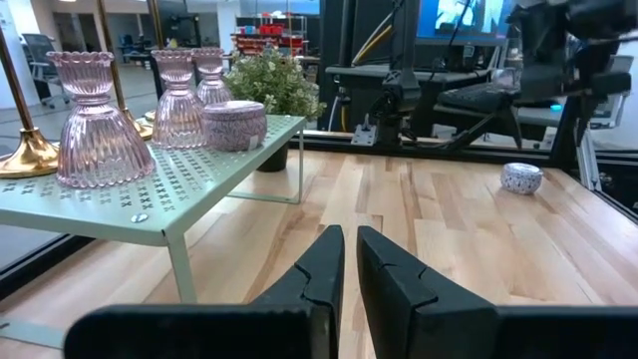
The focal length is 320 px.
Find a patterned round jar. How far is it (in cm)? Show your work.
Position in the image: (235, 125)
Opposite edges: (204, 126), (266, 126)
Apparent span = 266 − 204 = 62 px
True span ≈ 6.1 cm
Depth = focal length × true span / apparent span = 320 × 6.1 / 62 = 31.5 cm
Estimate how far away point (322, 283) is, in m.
0.066
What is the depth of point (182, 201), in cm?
21.6
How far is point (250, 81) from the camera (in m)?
0.569
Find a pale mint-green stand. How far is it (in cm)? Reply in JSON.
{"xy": [143, 212], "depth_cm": 20.1}
